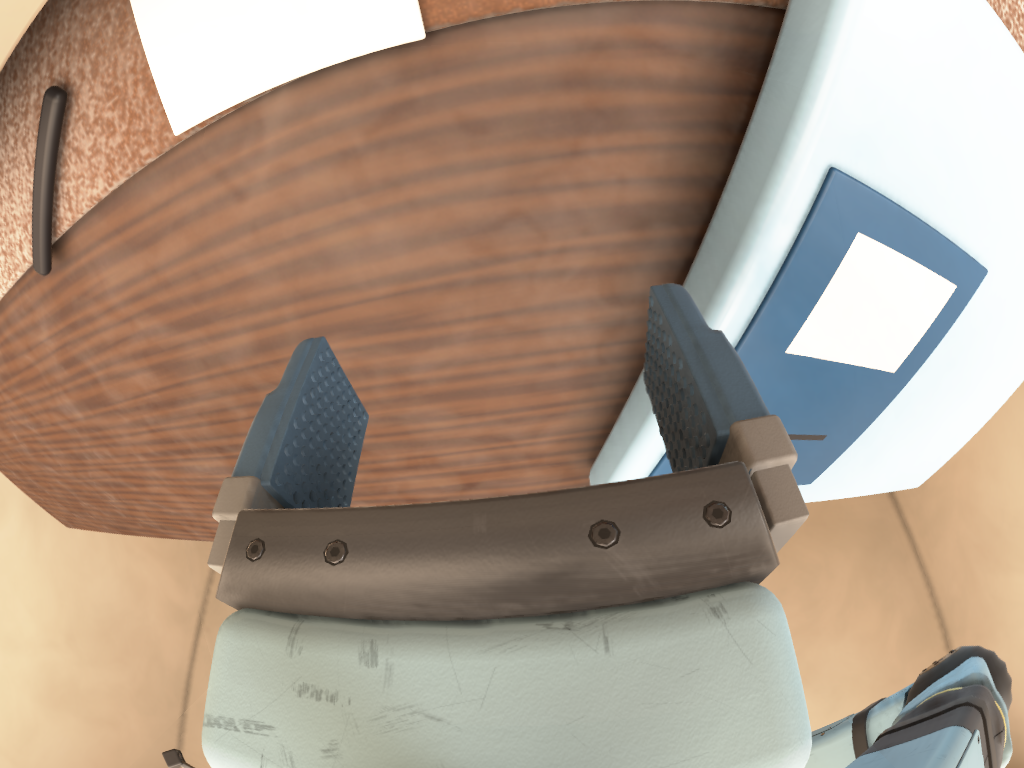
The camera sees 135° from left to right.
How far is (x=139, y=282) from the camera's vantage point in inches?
8.13

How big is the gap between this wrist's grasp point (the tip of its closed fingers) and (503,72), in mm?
126

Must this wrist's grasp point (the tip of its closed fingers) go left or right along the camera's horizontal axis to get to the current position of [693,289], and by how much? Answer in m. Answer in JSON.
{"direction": "right", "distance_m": 0.100}

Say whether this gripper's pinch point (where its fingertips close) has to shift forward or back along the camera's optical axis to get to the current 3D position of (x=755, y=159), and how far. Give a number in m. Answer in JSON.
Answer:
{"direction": "forward", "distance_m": 0.019}

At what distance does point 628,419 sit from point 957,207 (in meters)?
0.25

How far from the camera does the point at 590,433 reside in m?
0.33

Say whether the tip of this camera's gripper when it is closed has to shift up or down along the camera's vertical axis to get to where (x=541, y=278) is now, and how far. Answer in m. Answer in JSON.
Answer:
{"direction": "up", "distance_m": 0.049}

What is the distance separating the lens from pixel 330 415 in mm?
120

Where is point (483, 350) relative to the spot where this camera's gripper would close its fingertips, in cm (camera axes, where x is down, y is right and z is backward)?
(-1.2, -1.1, -13.4)

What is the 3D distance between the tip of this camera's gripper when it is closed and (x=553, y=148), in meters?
0.11

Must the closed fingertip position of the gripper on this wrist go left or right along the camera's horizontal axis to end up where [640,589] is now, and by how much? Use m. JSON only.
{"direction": "right", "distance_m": 0.024}

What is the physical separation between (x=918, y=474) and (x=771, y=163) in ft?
1.63

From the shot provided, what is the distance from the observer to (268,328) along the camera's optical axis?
0.24 m

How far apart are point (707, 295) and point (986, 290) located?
9.20 inches

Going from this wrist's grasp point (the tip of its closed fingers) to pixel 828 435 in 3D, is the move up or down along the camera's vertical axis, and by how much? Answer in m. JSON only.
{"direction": "down", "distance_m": 0.046}

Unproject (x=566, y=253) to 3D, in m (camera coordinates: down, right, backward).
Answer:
(-0.068, 0.028, -0.219)

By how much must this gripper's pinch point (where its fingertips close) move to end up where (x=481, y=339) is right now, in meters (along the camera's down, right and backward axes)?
(-0.019, -0.012, -0.128)

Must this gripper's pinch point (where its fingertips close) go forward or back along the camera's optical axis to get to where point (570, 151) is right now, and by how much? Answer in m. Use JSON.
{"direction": "forward", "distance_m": 0.048}

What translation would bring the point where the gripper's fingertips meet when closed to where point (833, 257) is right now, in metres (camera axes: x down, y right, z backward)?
(-0.050, 0.153, -0.024)

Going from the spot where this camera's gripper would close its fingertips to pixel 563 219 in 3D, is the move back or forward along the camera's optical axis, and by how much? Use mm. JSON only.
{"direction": "forward", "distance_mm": 74}
